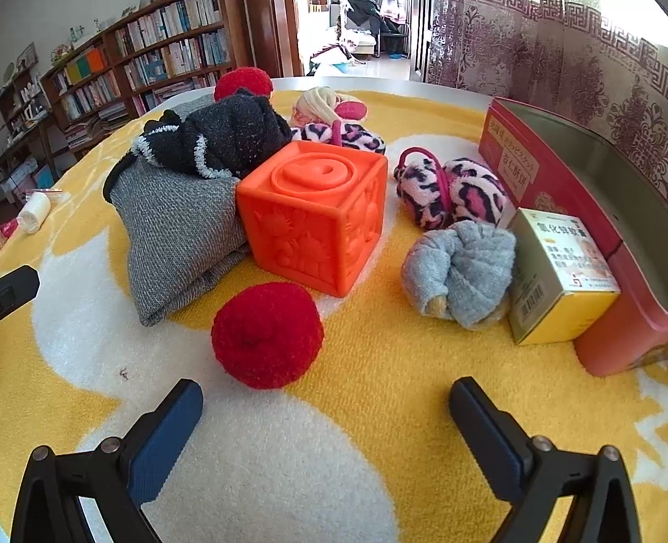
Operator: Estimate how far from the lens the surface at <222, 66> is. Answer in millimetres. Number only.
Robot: 1183
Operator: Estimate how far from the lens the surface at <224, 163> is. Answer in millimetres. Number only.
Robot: 126
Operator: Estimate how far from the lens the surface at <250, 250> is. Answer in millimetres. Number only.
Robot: 160
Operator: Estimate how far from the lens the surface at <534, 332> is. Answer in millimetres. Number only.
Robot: 108
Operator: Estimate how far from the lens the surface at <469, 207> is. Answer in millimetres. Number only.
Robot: 147
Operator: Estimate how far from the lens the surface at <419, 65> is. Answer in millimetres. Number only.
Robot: 1103
